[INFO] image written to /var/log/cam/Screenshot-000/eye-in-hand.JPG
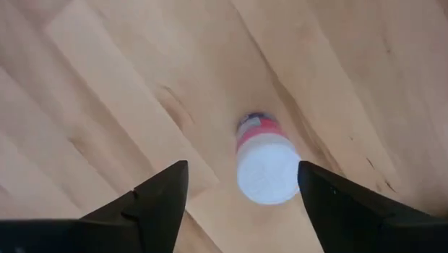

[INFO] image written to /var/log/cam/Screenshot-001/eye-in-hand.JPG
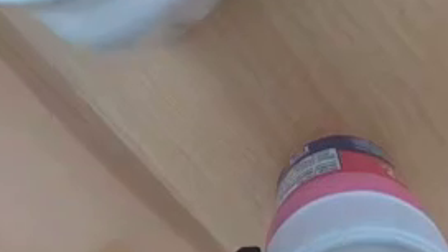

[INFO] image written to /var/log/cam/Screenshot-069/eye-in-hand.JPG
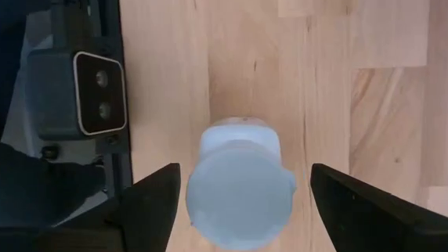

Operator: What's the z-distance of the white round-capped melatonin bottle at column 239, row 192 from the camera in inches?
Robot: 3.5
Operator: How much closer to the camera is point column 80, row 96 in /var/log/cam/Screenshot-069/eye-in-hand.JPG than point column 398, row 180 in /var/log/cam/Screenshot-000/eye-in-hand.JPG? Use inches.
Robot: 3.4
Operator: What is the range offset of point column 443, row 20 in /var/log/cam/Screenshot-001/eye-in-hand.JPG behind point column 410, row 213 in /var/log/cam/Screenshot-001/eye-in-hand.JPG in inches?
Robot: 2.9
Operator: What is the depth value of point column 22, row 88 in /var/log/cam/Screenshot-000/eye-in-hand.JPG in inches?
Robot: 7.9
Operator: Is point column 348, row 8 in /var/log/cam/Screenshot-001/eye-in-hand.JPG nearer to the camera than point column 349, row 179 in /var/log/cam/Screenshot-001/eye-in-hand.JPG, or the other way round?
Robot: point column 349, row 179 in /var/log/cam/Screenshot-001/eye-in-hand.JPG
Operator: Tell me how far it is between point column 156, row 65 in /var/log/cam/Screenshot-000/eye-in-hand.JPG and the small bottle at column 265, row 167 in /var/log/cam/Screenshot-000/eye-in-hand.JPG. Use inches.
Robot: 4.8
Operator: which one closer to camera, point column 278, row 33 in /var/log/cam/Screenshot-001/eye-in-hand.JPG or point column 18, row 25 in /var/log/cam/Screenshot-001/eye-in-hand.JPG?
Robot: point column 278, row 33 in /var/log/cam/Screenshot-001/eye-in-hand.JPG
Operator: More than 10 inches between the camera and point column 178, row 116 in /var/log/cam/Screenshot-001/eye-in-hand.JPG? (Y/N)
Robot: N
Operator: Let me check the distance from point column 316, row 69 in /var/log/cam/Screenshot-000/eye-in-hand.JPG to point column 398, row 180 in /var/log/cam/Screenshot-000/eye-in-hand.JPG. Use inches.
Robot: 5.2
